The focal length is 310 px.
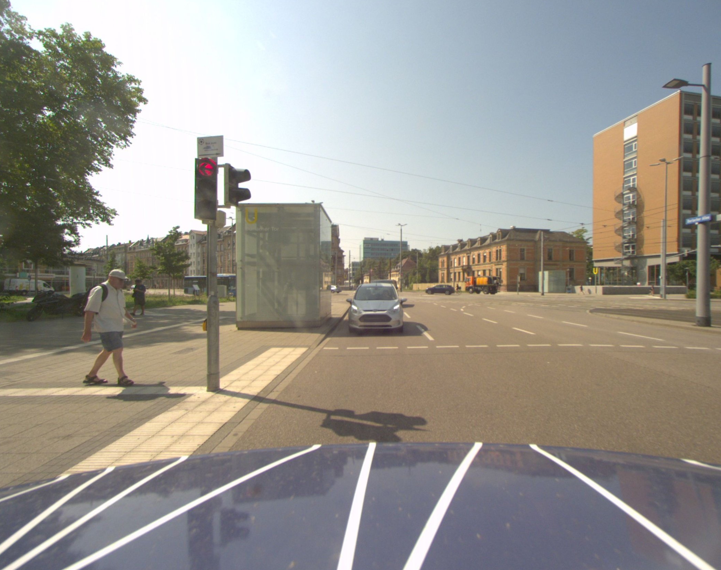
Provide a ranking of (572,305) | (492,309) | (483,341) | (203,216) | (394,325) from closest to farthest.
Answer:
(203,216)
(483,341)
(394,325)
(492,309)
(572,305)

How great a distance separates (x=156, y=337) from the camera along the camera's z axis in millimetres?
10065

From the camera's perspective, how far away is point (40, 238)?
15665 millimetres

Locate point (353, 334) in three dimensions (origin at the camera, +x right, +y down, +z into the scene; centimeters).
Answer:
(-21, 154, 968)

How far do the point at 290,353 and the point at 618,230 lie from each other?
83696mm

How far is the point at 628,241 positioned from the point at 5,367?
90.6 meters

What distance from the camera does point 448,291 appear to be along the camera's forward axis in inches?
1884

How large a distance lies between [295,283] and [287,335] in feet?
5.63

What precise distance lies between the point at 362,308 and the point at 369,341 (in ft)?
3.45

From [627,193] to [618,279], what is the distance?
19.1m

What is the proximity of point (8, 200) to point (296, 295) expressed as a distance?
18827 millimetres

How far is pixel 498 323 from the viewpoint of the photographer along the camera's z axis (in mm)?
12114

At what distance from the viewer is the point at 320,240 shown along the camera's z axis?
1071cm

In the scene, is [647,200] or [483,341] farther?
[647,200]

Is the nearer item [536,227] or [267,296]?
[267,296]

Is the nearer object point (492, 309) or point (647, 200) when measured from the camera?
point (492, 309)

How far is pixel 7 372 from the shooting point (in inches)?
251

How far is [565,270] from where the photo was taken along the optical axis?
5630cm

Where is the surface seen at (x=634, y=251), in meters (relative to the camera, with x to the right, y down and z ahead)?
(58.66, -7.16, 64.61)

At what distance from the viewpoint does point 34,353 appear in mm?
7857

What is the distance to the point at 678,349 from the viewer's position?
7130 mm

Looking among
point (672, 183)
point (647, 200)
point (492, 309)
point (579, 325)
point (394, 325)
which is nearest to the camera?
point (394, 325)

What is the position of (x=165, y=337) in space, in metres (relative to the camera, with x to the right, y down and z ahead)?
(-6.20, 1.67, 10.24)
